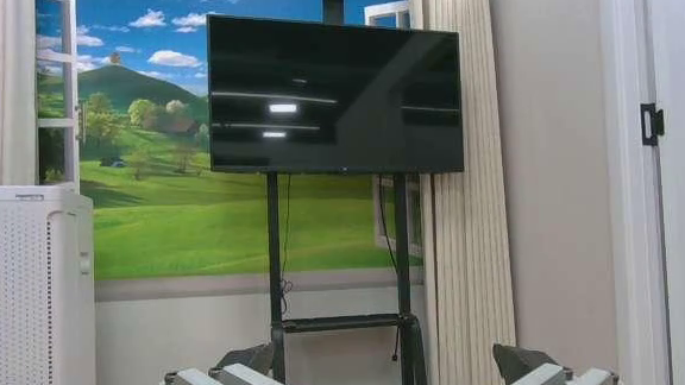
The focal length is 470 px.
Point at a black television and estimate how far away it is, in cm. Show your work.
Pixel: (334, 95)
Endpoints: (209, 93), (461, 96)
Span in pixels = √((461 − 209)² + (96 − 93)²) = 252 px
Physical span ≈ 94.6 cm
Depth = focal length × physical span ÷ span in pixels = 470 × 94.6 ÷ 252 = 176.4 cm
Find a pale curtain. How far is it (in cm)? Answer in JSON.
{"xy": [464, 195], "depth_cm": 192.4}
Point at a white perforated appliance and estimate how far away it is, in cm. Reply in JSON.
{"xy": [33, 351], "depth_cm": 127.8}
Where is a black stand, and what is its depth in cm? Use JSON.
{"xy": [339, 324], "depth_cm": 167.3}
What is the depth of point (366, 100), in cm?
174.6
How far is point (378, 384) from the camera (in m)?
1.985
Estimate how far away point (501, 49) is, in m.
1.983
